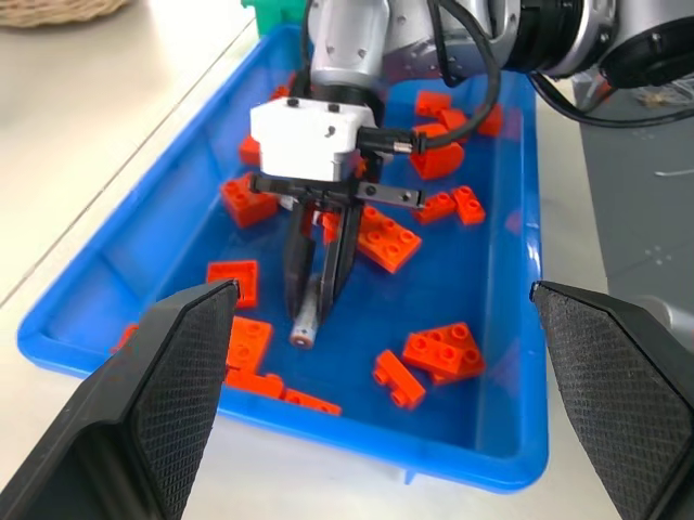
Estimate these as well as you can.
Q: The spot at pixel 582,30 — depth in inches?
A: 9.6 inches
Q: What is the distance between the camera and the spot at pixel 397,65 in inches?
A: 9.5 inches
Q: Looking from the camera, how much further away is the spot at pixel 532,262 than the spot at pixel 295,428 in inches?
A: 1.7 inches
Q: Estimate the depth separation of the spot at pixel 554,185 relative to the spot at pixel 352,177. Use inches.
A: 4.5 inches
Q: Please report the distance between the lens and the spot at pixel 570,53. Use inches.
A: 10.0 inches
